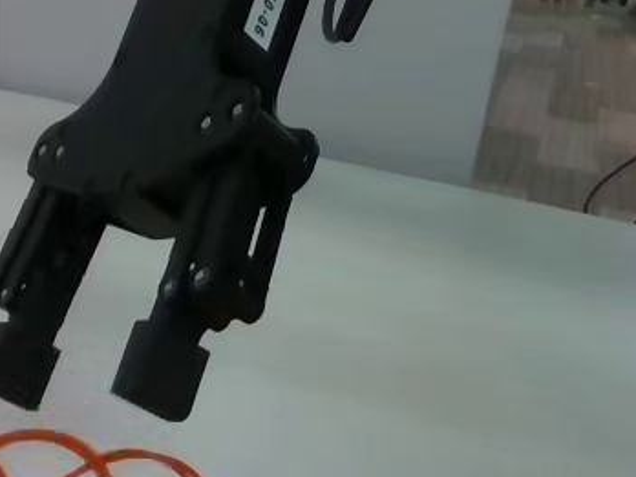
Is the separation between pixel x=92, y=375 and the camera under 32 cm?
no
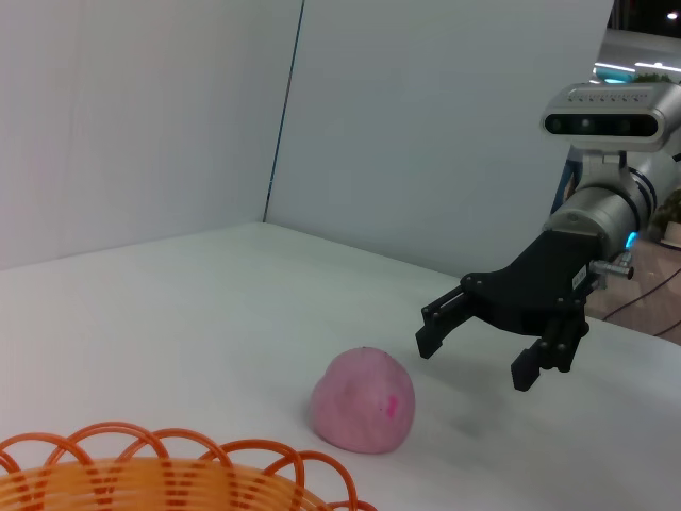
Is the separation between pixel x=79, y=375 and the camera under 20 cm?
no
